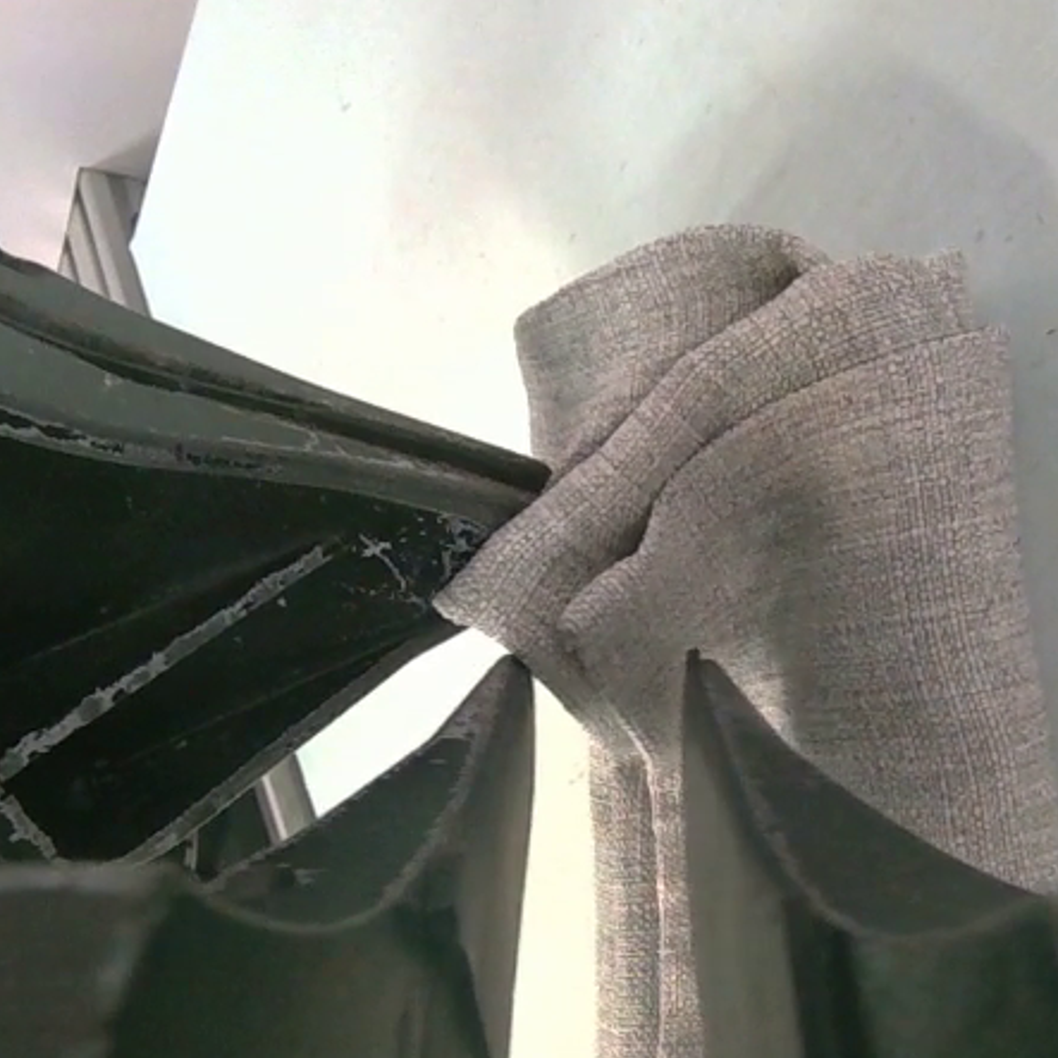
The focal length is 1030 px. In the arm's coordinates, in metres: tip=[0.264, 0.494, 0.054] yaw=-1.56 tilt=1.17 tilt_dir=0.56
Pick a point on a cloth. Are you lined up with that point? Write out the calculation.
Cloth: at (767, 526)
Where the gripper would land if lowered straight down: (606, 673)
Error right in the picture ≈ 0.021 m
Error up in the picture ≈ 0.021 m
Picture right, in the arm's axes = (cos(yaw), sin(yaw)) = (cos(-1.56), sin(-1.56)) = (0.011, -1.000)
Picture up, in the arm's axes = (-sin(yaw), cos(yaw)) = (1.000, 0.011)
Move = error right · picture right + error up · picture up = 0.021 · (0.011, -1.000) + 0.021 · (1.000, 0.011) = (0.021, -0.021) m
New position = tip + move = (0.264, 0.494) + (0.021, -0.021) = (0.285, 0.473) m
Length of the move = √(0.021² + (-0.021)²) = 0.030 m
Lined up (within 0.02 m)? 0.030 ≥ 0.02, so no
